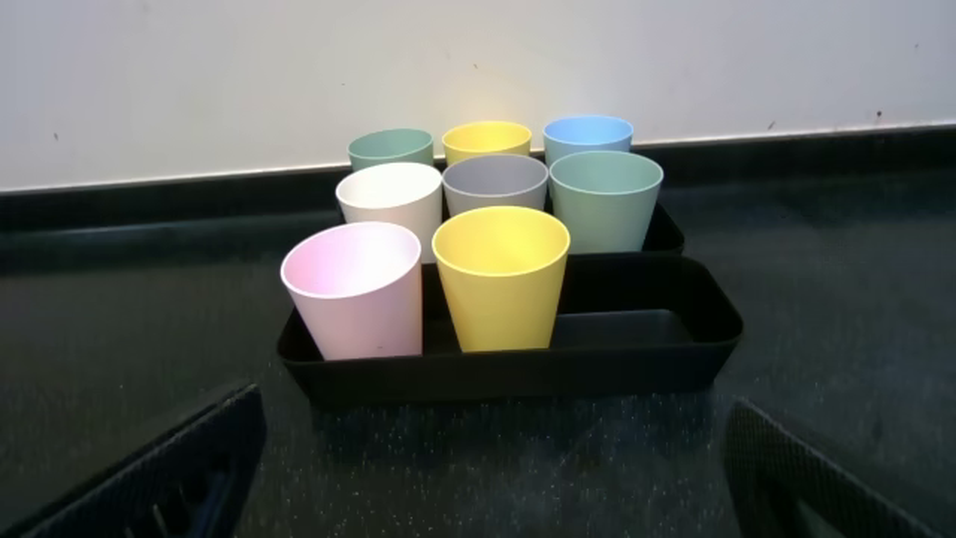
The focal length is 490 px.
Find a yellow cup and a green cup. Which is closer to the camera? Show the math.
Yellow cup: at (499, 245), depth ≈ 29.8 cm
Green cup: at (605, 181), depth ≈ 35.8 cm
Comparison: 29.8 < 35.8
Closer to the camera: yellow cup
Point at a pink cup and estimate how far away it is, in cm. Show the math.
Location: (350, 271)
Opposite edges: (348, 224), (356, 357)
Size in the image = √((356 - 348)² + (357 - 224)²) = 133 px
Actual size ≈ 7.8 cm
Depth = focal length × actual size / size in the image = 490 × 7.8 / 133 = 28.7 cm
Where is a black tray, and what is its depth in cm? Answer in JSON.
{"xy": [649, 328], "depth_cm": 32.2}
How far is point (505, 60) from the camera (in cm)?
43.2
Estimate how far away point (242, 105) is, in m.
0.462
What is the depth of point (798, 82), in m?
0.439
